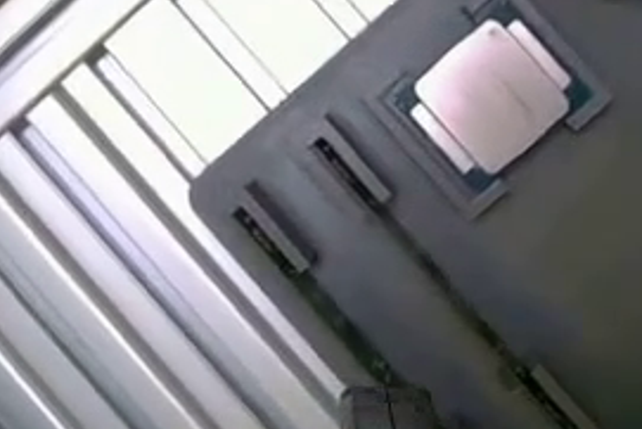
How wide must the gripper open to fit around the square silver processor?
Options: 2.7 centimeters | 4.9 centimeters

4.9 centimeters

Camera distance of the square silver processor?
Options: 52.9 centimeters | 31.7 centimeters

31.7 centimeters

